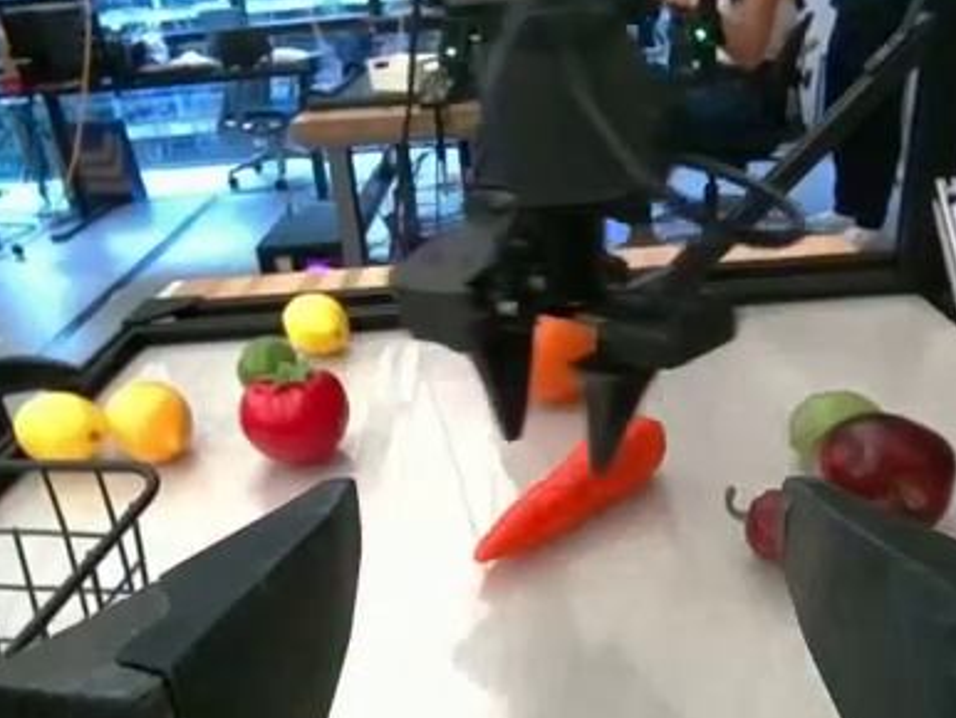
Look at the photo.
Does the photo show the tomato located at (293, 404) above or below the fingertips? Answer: above
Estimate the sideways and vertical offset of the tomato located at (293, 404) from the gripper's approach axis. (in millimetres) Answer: left 142 mm, down 137 mm
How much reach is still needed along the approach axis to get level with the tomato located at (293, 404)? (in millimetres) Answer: 383 mm
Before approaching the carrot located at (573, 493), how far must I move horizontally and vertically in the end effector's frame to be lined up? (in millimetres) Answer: right 32 mm, down 159 mm
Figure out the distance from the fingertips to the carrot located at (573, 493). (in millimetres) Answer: 345 mm
